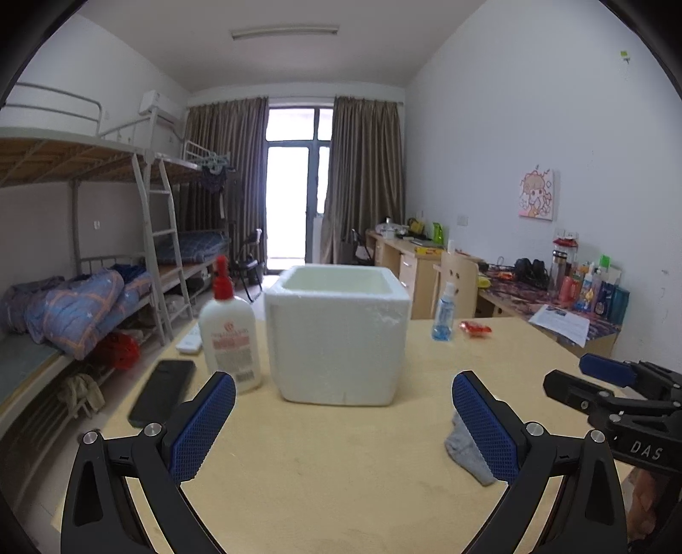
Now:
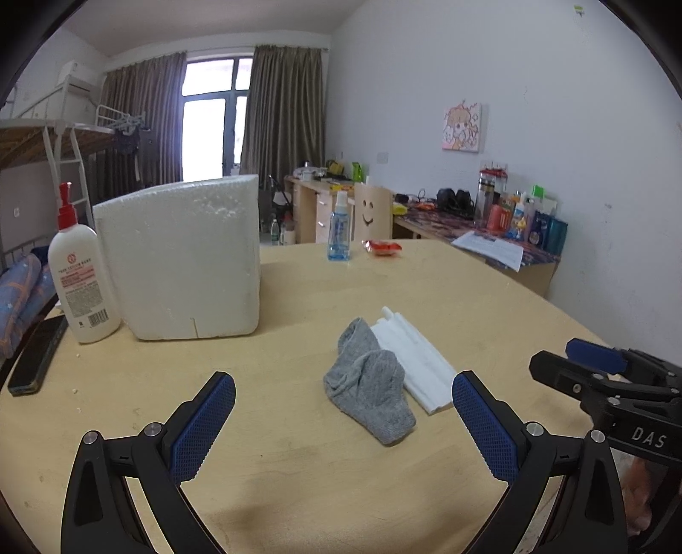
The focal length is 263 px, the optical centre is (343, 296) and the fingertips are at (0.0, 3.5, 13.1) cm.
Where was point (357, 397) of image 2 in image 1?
[469, 454]
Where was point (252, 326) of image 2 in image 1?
[390, 399]
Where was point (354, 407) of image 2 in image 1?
[467, 461]
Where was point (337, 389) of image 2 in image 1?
[457, 449]
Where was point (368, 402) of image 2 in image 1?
[476, 457]
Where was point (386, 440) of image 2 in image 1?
[485, 482]
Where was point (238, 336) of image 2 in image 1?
[378, 406]
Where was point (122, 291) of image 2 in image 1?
[281, 362]
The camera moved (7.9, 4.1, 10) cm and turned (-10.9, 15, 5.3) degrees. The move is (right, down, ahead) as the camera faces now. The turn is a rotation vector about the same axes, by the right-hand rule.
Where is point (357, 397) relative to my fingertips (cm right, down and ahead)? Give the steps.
Match in image 1: (469, 454)
Lens distortion: too large to triangulate
Depth ≈ 19.8 cm
Right of the camera ≈ 1.1 cm
Down from the camera ≈ 8.0 cm
From the fingertips = (right, down, depth) - fingertips = (1.1, 8.0, 19.8) - (0.0, 3.5, 13.1) = (1.1, 4.5, 6.7) cm
Between the fingers? no
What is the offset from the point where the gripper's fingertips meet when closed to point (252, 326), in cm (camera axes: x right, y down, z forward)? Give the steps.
Match in image 1: (390, 399)
Lens distortion: too large to triangulate
Depth ≈ 27.0 cm
Right of the camera ≈ -9.8 cm
Down from the camera ≈ 3.1 cm
From the fingertips = (right, down, depth) - fingertips = (-9.8, 3.1, 27.0) - (0.0, 3.5, 13.1) = (-9.8, -0.4, 13.9) cm
Between the fingers? no
